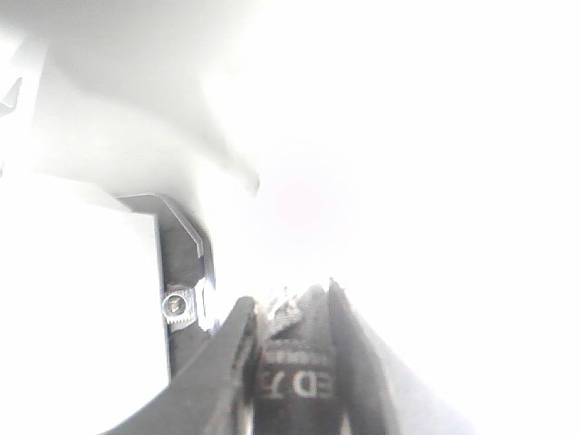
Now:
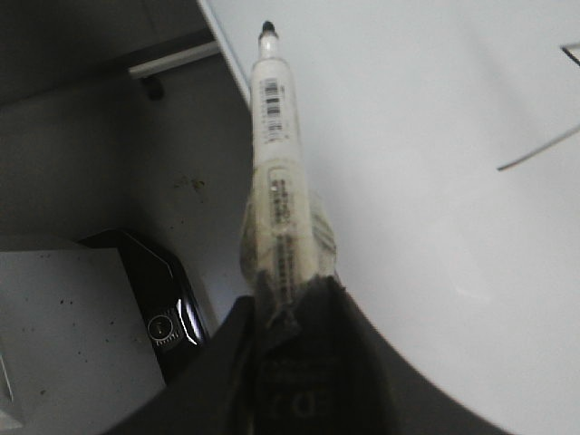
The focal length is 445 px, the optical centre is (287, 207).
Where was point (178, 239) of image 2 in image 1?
[213, 220]
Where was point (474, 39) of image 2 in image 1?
out of view
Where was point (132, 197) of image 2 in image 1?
[181, 166]
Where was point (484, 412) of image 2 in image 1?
out of view
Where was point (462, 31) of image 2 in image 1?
out of view
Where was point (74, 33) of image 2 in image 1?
out of view
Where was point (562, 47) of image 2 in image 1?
out of view
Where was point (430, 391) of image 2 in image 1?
on the gripper
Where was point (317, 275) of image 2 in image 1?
moved
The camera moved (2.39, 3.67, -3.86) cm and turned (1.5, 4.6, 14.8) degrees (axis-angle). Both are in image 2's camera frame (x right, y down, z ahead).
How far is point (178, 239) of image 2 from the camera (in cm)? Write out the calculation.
Same point in image 1: (213, 220)
Lens distortion: small
With the camera's turn undone = (213, 220) rotated by (-1.5, -4.6, -14.8) degrees = (183, 255)
Disparity in y = 255 − 239 = 16 px
Pixels from centre = 255 − 207 = 48 px
Depth = (focal length × move down − pixels from centre × move ahead) ÷ disparity = (445 × 3.67 − 48 × (-3.86)) ÷ 16 = (1633.15 − (-185.28)) ÷ 16 = 1818.43 ÷ 16 = 113.7 cm
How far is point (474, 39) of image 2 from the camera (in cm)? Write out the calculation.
Same point in image 1: out of view, so can't triangulate
Depth by eye ≈ 31.0 cm
